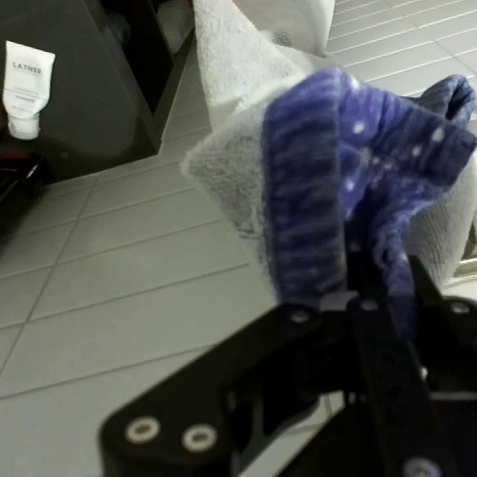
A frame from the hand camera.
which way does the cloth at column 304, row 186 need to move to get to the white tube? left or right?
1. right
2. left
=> 2
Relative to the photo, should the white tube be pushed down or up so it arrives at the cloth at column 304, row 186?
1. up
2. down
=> 2
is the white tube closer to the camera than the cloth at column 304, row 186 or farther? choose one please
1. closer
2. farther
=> 2
